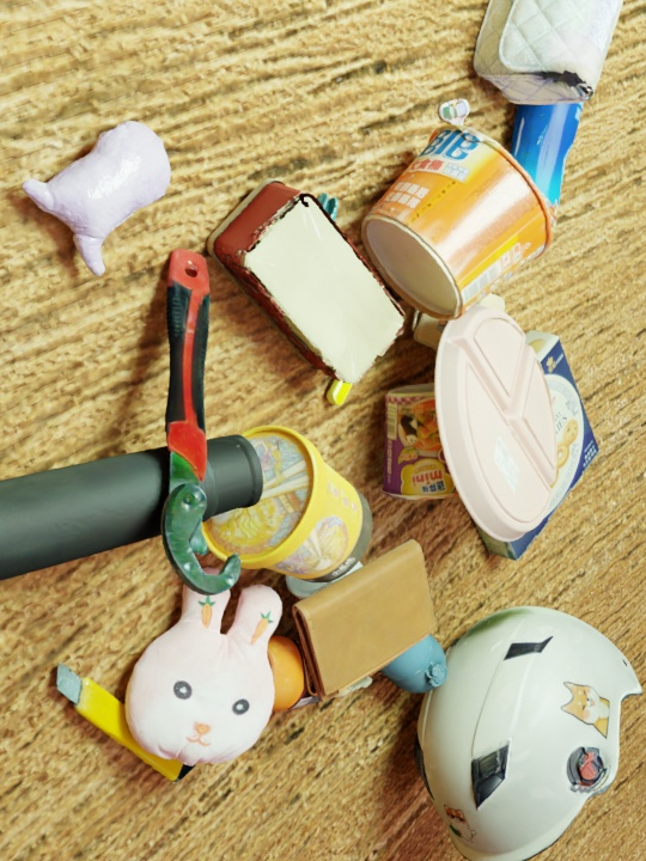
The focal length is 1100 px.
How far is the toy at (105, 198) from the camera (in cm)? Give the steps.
Opposite edges: (60, 220), (160, 138)
Physical span across the view ≈ 9.2 cm
Apparent span = sqrt((160 - 60)^2 + (220 - 138)^2) = 129 px
Depth = focal length * physical span / apparent span = 1100 * 9.2 / 129 = 78.4 cm
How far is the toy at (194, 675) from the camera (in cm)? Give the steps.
Opposite edges: (190, 590), (191, 767)
Physical span across the view ≈ 14.8 cm
Apparent span = sqrt((191 - 190)^2 + (767 - 590)^2) = 177 px
Depth = focal length * physical span / apparent span = 1100 * 14.8 / 177 = 92.0 cm
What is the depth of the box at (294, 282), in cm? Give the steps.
Opposite edges: (241, 201), (382, 355)
Physical span across the view ≈ 17.3 cm
Apparent span = sqrt((382 - 241)^2 + (355 - 201)^2) = 209 px
Depth = focal length * physical span / apparent span = 1100 * 17.3 / 209 = 91.1 cm
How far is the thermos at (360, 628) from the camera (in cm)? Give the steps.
Opposite edges: (394, 548), (425, 692)
Physical span across the view ≈ 14.3 cm
Apparent span = sqrt((425 - 394)^2 + (692 - 548)^2) = 147 px
Depth = focal length * physical span / apparent span = 1100 * 14.3 / 147 = 107.0 cm
